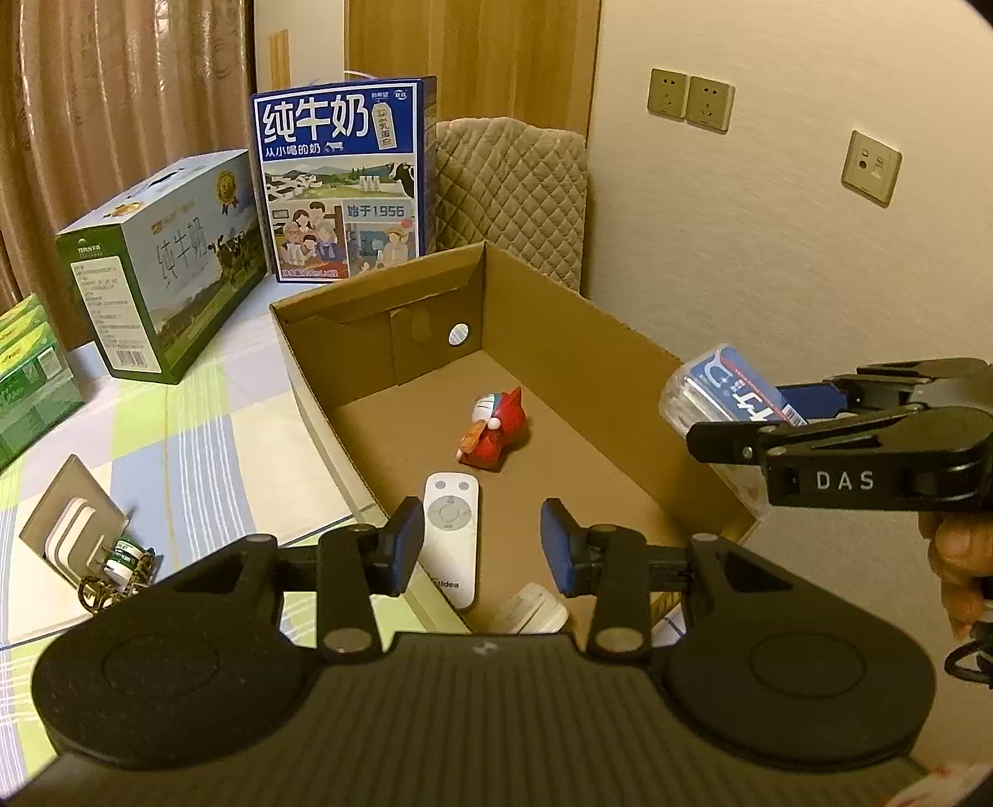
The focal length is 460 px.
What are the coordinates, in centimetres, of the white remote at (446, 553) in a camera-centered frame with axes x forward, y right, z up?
[30.7, -2.6, -11.0]
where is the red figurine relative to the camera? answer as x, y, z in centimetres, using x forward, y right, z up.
[36.1, 1.1, -2.6]
